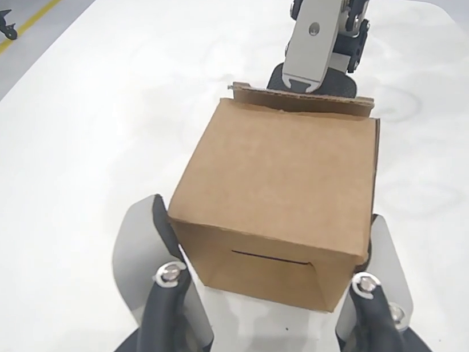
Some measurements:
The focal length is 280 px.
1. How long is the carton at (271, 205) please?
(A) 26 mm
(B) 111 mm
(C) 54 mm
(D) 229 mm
B
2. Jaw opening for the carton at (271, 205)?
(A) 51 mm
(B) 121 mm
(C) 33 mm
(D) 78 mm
D
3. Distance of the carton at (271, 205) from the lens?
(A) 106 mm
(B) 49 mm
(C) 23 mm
A
